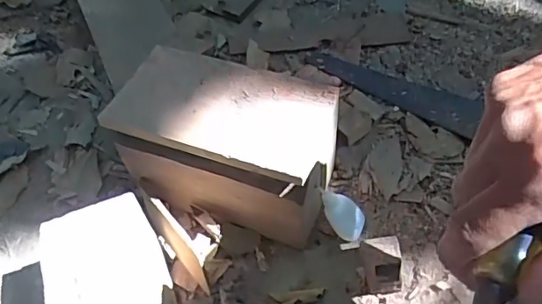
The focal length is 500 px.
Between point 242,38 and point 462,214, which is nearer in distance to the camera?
point 462,214

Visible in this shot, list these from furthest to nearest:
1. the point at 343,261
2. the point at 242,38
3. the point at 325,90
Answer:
the point at 242,38 > the point at 343,261 > the point at 325,90

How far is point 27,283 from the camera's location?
634 millimetres

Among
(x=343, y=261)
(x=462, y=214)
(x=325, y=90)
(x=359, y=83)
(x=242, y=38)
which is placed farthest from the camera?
(x=242, y=38)

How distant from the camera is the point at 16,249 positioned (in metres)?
0.661

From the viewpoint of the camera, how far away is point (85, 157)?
0.719 meters

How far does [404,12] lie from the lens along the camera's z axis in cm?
85.4

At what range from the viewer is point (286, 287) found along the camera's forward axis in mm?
594

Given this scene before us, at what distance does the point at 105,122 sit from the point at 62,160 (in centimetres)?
20.0

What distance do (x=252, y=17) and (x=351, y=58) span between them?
0.645 ft

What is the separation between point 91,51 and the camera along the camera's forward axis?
84.3cm

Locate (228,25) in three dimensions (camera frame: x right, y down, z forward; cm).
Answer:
(-7.5, -22.1, 87.8)

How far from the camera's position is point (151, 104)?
0.566 metres

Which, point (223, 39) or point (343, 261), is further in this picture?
point (223, 39)

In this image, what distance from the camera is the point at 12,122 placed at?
784 millimetres

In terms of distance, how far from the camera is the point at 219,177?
1.848 feet

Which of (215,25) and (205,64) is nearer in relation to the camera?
(205,64)

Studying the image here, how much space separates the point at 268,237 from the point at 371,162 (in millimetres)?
176

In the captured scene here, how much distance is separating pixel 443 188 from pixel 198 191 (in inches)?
12.41

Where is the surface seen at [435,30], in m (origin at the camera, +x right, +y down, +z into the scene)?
(0.271, -0.200, 0.825)

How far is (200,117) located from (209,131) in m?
0.019

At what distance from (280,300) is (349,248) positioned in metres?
0.111

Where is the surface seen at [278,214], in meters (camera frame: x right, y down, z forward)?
(0.009, 0.073, 0.581)
